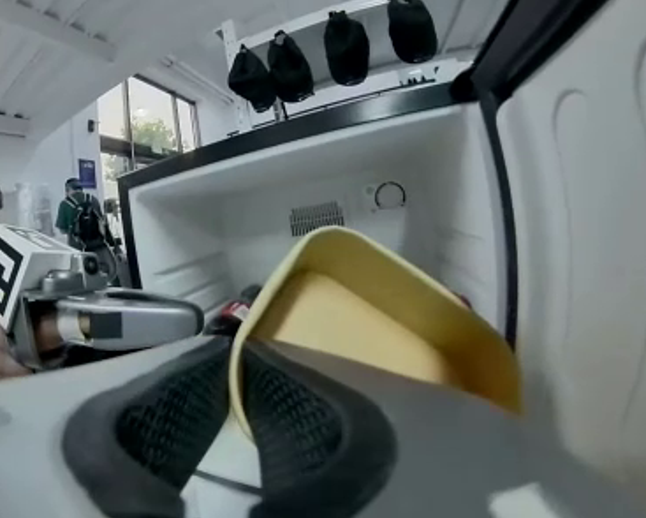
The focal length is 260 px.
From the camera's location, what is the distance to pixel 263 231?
46.3cm

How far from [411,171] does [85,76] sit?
9.889ft

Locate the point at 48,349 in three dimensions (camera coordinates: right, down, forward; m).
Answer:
(-0.203, 0.086, 0.136)

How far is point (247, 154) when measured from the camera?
230mm

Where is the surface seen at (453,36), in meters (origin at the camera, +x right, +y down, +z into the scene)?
(0.714, -1.005, 1.028)

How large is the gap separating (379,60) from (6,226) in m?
1.485

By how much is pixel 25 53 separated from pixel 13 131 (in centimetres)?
148.5

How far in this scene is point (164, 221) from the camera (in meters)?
0.315

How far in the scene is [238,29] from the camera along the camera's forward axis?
83.3 cm

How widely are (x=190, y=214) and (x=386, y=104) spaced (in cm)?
31.6

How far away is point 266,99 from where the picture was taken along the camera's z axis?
31.81 inches

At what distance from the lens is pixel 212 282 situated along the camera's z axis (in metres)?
0.425

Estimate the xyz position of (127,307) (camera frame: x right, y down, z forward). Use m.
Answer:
(-0.129, 0.039, 0.150)

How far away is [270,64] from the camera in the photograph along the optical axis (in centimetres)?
75.8

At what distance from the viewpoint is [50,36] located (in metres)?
0.774

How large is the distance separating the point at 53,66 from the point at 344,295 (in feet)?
10.200

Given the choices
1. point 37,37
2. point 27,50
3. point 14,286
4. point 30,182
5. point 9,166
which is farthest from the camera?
point 30,182

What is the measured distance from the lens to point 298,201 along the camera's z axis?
1.448 ft

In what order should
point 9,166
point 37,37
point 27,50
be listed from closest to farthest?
point 37,37 < point 27,50 < point 9,166

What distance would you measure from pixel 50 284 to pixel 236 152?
0.202 metres

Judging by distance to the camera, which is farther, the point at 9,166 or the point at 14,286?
the point at 9,166

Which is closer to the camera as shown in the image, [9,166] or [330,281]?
[330,281]

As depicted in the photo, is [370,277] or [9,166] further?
[9,166]
